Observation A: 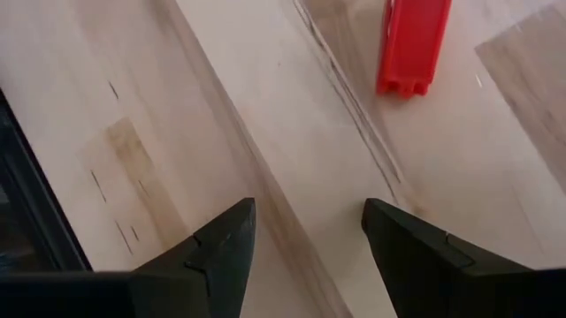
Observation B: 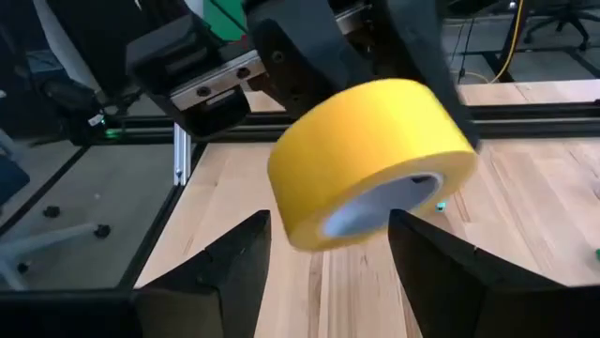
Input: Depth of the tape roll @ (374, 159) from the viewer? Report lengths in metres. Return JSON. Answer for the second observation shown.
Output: {"value_m": 0.073}
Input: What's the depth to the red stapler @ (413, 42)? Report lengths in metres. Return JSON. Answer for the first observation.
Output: {"value_m": 0.091}
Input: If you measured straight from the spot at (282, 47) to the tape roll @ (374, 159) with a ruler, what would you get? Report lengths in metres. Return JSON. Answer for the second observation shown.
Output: {"value_m": 0.068}
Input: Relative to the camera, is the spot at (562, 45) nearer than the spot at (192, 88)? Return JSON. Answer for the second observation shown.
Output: {"value": false}
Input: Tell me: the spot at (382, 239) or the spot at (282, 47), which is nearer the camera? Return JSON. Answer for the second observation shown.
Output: {"value": "spot at (282, 47)"}
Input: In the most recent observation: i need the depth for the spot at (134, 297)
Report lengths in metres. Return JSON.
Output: {"value_m": 0.035}
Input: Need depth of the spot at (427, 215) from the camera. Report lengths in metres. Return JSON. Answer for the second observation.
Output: {"value_m": 0.404}
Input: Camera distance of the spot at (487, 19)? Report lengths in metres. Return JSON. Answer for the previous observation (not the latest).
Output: {"value_m": 0.092}
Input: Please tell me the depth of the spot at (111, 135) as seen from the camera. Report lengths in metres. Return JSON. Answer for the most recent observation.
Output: {"value_m": 0.594}
